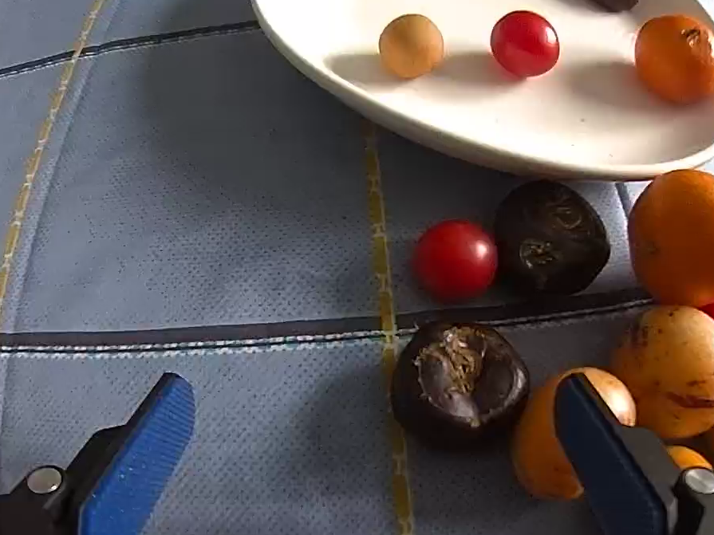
Moving from the red cherry tomato at column 457, row 257 to the small orange fruit at column 688, row 225, does the horizontal pixel coordinate increase?
Yes.
If the small orange fruit at column 688, row 225 tows the red cherry tomato at column 457, row 257 behind it, which way is the pair heading in the image, right or left?
Right.
